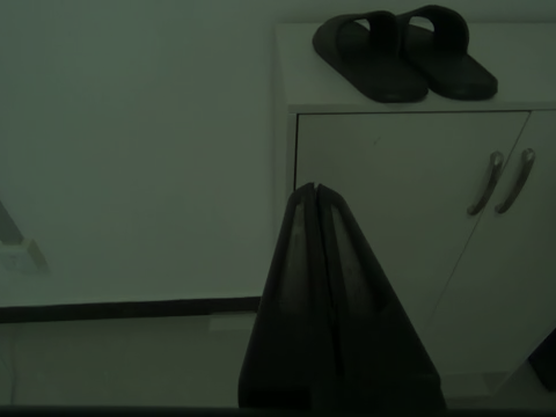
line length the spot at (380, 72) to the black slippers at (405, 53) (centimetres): 6.9
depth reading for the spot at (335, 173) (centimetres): 39.6
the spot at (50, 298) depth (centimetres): 91.1
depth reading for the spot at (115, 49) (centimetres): 56.6
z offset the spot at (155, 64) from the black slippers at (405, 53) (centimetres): 17.2
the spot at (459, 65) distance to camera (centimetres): 38.6
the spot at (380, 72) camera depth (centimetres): 36.8
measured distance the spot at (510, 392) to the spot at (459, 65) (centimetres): 86.3
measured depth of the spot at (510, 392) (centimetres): 89.3
